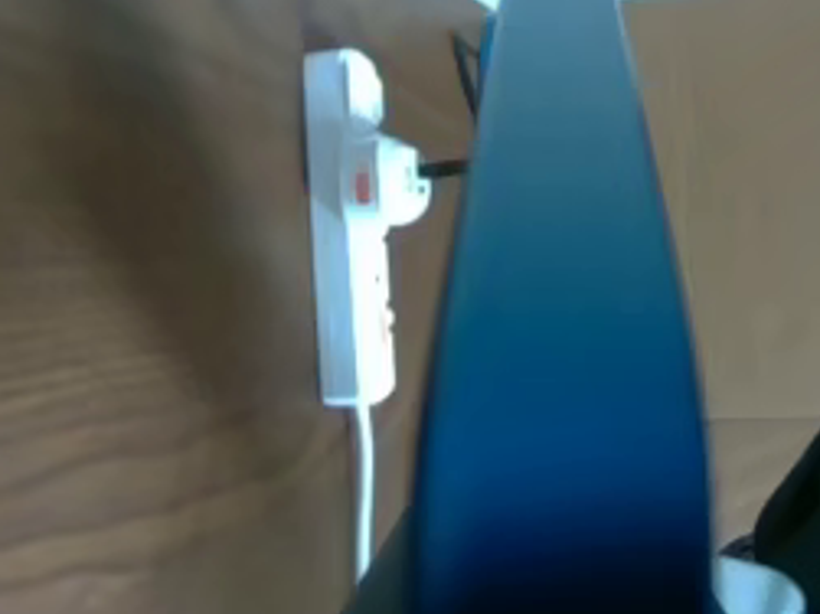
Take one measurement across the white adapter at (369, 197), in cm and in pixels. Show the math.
Actual size ~ 20.6 cm
Endpoints: (361, 52), (381, 401)
Size in the image = sqrt((381 - 361)**2 + (401 - 52)**2) = 350 px
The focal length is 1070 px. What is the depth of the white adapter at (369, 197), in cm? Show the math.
Distance from the camera = focal length * actual size / size in the image = 1070 * 20.6 / 350 = 63.0 cm
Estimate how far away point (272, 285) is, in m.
0.56
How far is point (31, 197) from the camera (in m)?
0.39
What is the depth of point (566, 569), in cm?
5.6
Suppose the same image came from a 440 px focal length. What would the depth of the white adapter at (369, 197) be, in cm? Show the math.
Distance from the camera = focal length * actual size / size in the image = 440 * 20.6 / 350 = 25.9 cm
